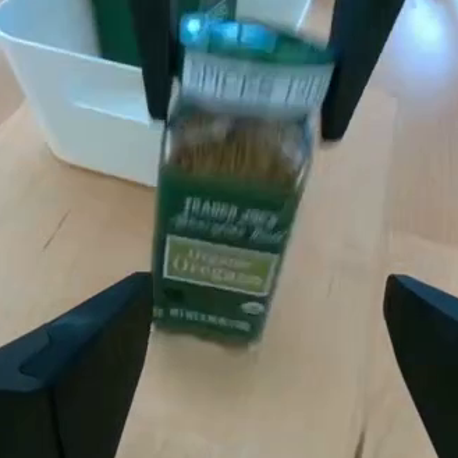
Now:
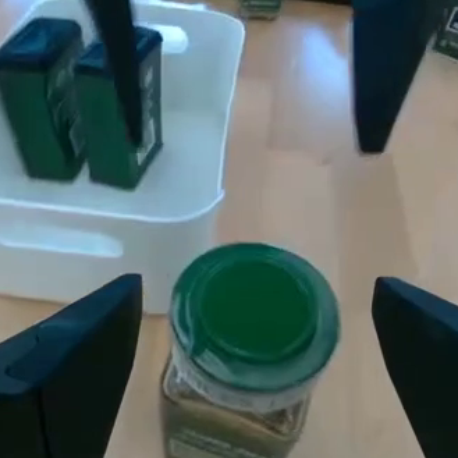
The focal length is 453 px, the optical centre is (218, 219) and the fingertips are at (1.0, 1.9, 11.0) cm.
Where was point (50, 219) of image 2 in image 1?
[117, 79]
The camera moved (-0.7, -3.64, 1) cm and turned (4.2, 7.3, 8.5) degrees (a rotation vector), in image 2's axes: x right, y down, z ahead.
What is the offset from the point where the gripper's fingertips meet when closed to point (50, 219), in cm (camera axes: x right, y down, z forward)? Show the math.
In image 1: (117, 79)
Lens distortion: small
Without the rotation = (117, 79) rotated by (-4.2, -7.3, -8.5) degrees = (39, 131)
Disparity in y = 131 - 219 = -88 px
Pixels from centre = 131 - 219 = -88 px
Depth = (focal length × move down - pixels from centre × move ahead) / disparity = (453 × (-3.64) - (-88) × 1) / (-88) = (-1648.92 - (-88)) / (-88) = -1560.92 / (-88) = 17.7 cm
Right of the camera = (x - centre x) × depth / focal length = (50 - 218) × 17.7 / 453 = -6.6 cm
Down from the camera = (y - centre y) × depth / focal length = (219 - 219) × 17.7 / 453 = 0.0 cm
Offset = (right, down, depth) - fingertips = (-6.6, 0.0, 17.7) - (1.0, 1.9, 11.0) = (-7.6, -1.9, 6.7) cm
Between the fingers? no
